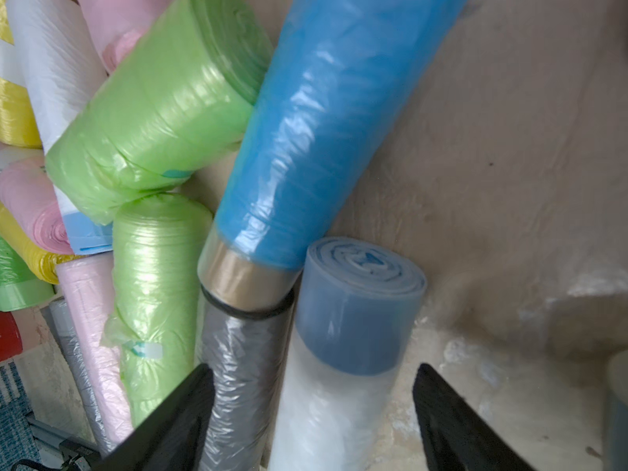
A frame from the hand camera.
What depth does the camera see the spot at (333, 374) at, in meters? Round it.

0.09 m.

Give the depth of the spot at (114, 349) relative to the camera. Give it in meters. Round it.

0.19 m.

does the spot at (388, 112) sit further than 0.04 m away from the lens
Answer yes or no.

Yes.

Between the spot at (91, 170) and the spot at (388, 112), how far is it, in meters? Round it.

0.14 m.

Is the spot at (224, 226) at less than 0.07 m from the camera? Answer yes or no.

No.

